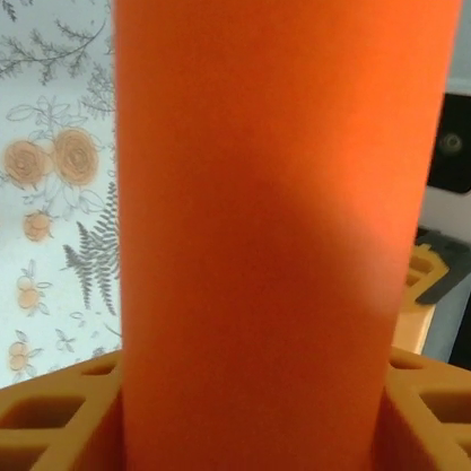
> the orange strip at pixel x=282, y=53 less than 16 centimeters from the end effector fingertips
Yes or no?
yes
